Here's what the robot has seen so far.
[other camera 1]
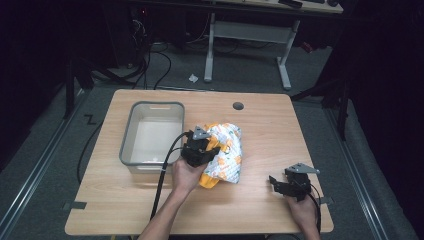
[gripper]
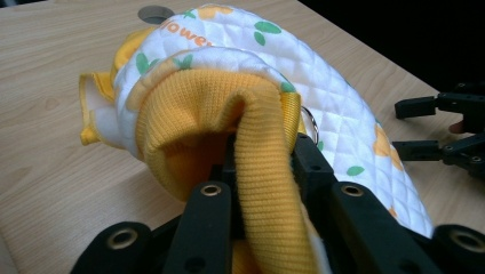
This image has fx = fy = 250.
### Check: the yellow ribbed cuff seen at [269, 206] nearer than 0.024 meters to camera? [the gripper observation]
Nope.

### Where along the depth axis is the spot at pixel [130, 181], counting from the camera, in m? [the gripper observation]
0.204 meters.

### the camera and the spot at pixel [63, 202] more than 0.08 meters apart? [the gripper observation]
Yep.

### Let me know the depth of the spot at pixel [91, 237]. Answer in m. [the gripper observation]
0.175 meters.

